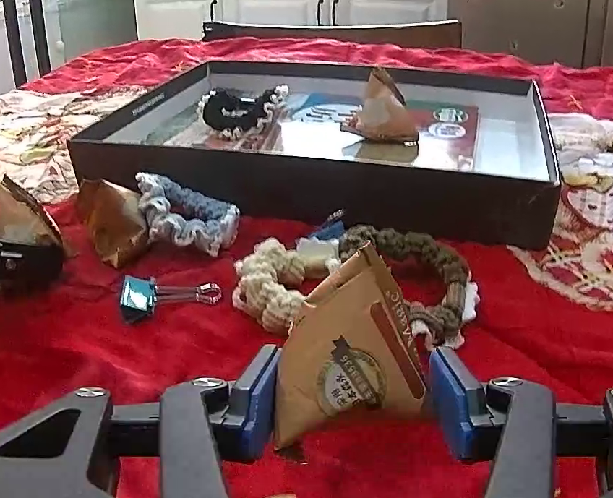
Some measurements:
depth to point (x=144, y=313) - 0.24 m
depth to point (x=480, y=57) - 0.62 m
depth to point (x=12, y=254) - 0.23 m
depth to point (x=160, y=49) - 0.72 m
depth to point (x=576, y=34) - 1.24 m
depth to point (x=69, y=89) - 0.62 m
